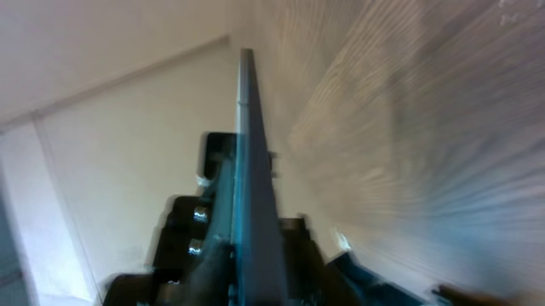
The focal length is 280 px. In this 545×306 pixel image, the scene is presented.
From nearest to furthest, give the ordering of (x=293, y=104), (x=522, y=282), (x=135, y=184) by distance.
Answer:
(x=522, y=282), (x=293, y=104), (x=135, y=184)

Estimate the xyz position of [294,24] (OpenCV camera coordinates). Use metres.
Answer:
(0.039, -0.204, 0.440)

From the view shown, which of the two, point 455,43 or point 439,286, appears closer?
point 455,43

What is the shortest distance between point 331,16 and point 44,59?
63.8 centimetres

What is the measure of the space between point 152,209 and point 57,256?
31.2 cm

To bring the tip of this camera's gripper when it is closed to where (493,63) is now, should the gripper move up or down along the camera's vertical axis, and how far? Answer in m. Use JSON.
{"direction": "up", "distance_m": 0.098}

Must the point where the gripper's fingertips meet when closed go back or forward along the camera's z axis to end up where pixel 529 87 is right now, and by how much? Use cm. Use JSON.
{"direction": "forward", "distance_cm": 8.6}

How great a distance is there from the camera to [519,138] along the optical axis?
0.666ft

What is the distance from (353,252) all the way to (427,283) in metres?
0.323

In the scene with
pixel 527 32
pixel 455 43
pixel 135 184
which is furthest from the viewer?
pixel 135 184

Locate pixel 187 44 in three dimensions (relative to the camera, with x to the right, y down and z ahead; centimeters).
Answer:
(-24.6, -32.1, 82.2)

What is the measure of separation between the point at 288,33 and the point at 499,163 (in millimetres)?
365

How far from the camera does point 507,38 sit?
17.9 cm

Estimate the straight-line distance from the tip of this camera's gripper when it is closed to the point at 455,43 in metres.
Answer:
0.220

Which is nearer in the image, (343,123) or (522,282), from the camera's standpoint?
(522,282)

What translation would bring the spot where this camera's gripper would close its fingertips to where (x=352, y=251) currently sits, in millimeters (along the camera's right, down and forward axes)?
(236, 251, 695)

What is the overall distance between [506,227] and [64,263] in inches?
40.94

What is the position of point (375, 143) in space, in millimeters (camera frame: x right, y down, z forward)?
(149, -12, 392)

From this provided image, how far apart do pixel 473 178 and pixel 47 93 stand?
0.907m

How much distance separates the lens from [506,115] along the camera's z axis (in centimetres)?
20.3

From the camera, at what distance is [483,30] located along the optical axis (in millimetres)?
189

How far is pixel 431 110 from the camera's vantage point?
0.267 m

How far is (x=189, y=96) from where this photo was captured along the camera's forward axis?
2.962ft

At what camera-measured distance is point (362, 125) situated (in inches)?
15.76

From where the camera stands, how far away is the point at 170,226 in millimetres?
171

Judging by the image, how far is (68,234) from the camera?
32.25 inches

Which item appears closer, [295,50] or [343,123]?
[343,123]
